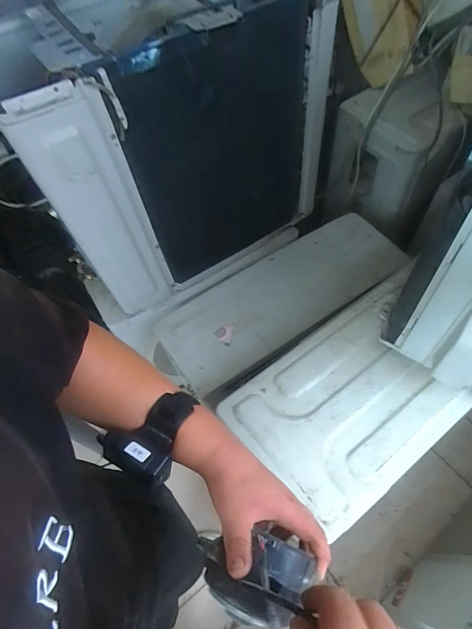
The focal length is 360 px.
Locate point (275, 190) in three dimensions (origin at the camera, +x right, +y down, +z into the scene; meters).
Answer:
(0.140, -0.390, 1.248)

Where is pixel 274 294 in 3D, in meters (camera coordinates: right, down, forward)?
(0.114, -0.048, 1.020)

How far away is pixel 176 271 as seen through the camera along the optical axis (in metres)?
1.029

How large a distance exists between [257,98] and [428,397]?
0.669 m

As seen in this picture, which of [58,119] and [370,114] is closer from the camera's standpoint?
[58,119]

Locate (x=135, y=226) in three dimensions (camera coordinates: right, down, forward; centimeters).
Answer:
(-20.8, -17.6, 83.3)

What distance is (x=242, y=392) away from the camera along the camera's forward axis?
0.715 m

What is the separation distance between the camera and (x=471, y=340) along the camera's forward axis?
51.6cm

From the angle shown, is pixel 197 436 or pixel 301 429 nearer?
pixel 197 436

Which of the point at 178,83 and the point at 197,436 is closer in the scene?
the point at 197,436

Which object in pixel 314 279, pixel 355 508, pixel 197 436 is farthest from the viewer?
pixel 314 279

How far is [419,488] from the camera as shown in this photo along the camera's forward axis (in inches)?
45.35

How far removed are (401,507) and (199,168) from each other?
4.016ft

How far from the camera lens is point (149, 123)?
758 millimetres

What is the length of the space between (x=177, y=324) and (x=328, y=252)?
49.2 cm

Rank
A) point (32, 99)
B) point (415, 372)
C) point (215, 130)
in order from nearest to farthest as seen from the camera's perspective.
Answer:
point (32, 99)
point (415, 372)
point (215, 130)

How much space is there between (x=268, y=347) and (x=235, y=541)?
25.98 inches

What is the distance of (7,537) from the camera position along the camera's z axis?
0.190 m

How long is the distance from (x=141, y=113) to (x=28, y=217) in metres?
0.609

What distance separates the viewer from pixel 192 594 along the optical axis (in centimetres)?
103.3

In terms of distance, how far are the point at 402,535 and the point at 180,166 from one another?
50.61 inches

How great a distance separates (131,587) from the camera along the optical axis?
30.9cm

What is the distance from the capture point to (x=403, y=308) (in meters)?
0.672
